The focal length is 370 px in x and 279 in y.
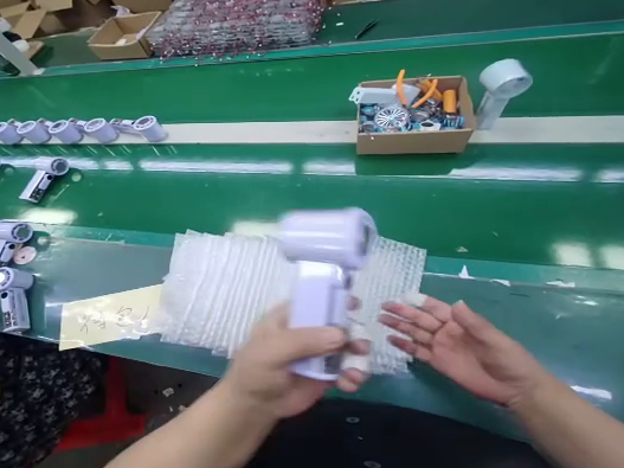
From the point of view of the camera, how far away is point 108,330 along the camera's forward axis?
606mm

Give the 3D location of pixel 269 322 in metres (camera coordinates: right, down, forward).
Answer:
(-0.034, 0.087, 0.282)

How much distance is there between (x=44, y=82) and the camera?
1.13 metres

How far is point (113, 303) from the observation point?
0.64m

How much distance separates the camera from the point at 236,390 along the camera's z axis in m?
0.26

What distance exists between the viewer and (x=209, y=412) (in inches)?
10.31

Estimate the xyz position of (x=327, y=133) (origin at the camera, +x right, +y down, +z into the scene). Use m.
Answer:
(0.027, -0.285, 0.796)

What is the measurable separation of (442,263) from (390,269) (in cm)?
8.9

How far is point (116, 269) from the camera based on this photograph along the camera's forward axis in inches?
28.45

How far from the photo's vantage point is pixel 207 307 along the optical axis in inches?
20.75

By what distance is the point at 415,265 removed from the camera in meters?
0.64

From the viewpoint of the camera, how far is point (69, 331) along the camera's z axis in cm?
60.4

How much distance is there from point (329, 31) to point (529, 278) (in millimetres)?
923

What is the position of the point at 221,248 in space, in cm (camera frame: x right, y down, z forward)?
(-14.2, 2.9, 56.0)
